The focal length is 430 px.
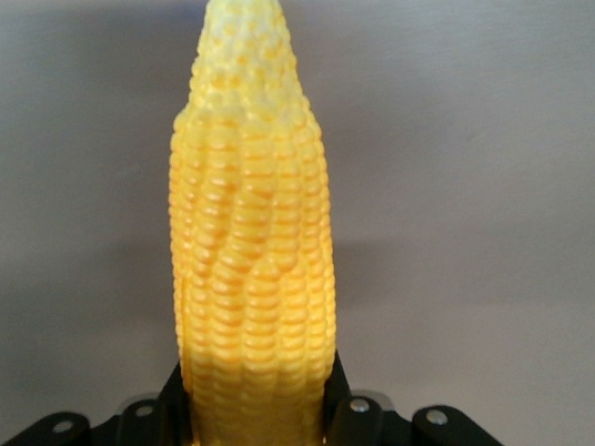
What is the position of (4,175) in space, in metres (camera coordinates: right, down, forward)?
(-0.122, -0.020, 0.176)

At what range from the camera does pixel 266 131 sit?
0.105m

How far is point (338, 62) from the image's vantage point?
0.154m

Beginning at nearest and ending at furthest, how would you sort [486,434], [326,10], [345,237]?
1. [486,434]
2. [326,10]
3. [345,237]

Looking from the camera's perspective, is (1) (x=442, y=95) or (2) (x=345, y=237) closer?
(1) (x=442, y=95)

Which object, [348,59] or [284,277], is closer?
[284,277]

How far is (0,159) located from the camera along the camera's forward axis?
0.173 metres

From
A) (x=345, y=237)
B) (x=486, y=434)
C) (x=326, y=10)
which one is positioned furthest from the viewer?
(x=345, y=237)

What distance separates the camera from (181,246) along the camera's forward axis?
0.377 feet

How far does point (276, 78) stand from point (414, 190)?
88 millimetres

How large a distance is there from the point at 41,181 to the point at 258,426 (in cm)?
13.3

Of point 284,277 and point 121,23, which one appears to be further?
point 121,23

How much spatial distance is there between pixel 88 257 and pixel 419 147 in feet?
0.495

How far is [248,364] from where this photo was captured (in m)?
0.116

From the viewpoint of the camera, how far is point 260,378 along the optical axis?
0.118 m

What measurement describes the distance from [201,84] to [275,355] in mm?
73

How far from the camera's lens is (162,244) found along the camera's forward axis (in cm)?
18.8

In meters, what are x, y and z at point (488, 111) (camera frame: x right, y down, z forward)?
(0.072, -0.042, 0.161)

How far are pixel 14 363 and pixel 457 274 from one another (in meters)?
0.224

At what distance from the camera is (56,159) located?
0.172 metres

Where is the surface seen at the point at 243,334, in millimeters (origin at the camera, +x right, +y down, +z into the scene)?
(-14, 29, 114)

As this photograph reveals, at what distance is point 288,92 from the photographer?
110 mm

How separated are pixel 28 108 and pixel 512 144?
0.621ft
